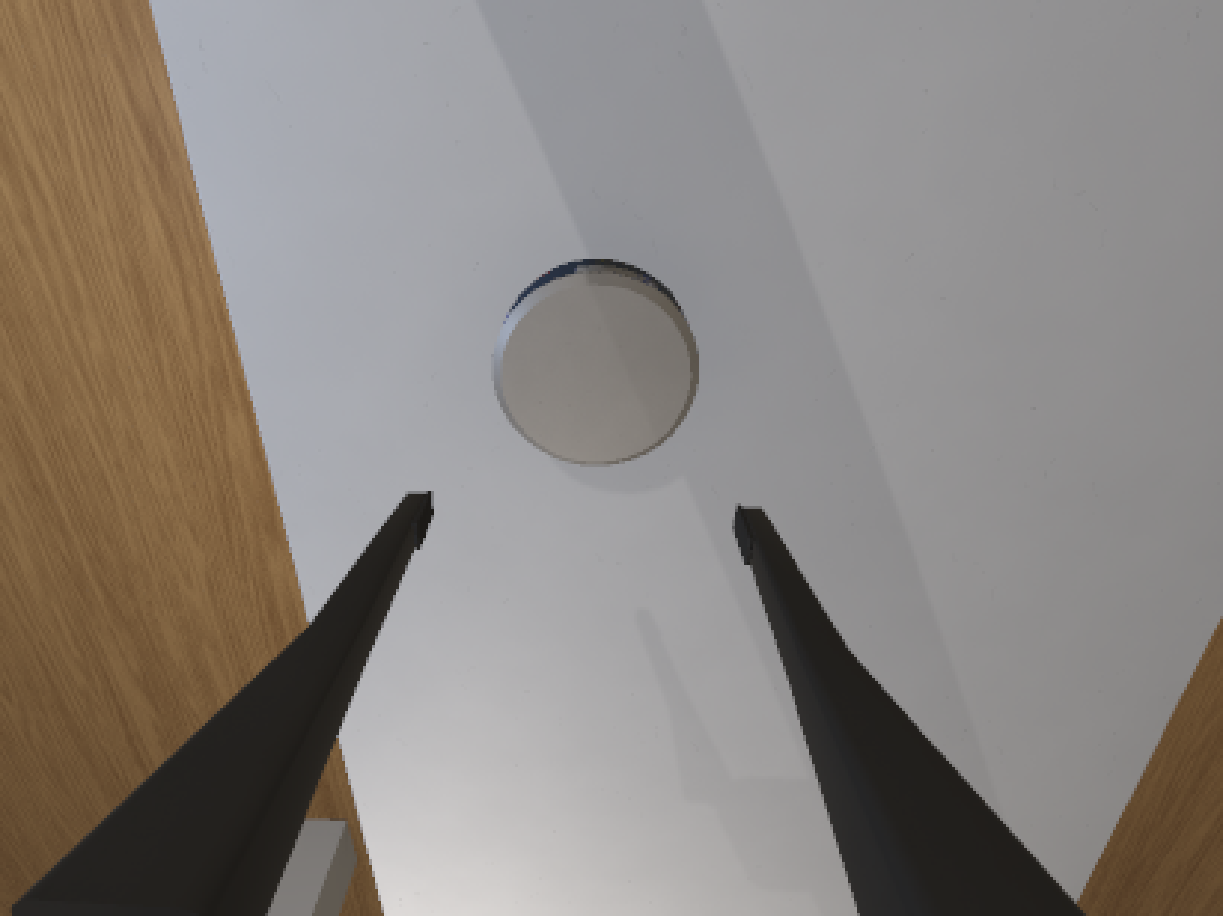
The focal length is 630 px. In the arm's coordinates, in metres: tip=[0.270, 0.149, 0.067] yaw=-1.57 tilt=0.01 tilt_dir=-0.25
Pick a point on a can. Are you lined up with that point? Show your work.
Can: at (596, 364)
Spot straight below the gripper: (589, 360)
Gap right in the image ≈ 0.003 m
Gap up in the image ≈ -0.001 m
Image right, in the arm's axes = (cos(yaw), sin(yaw)) = (cos(-1.57), sin(-1.57)) = (0.001, -1.000)
Image up, in the arm's axes = (-sin(yaw), cos(yaw)) = (1.000, 0.001)
Move = gap right * image right + gap up * image up = 0.003 * (0.001, -1.000) + (-0.001) * (1.000, 0.001) = (-0.001, -0.003) m
Goal = tip + move = (0.270, 0.149) + (-0.001, -0.003) = (0.269, 0.146) m
Distance to move = sqrt((-0.001)^2 + (-0.003)^2) = 0.003 m
Lined up (within 0.02 m)? 0.003 < 0.02, so yes
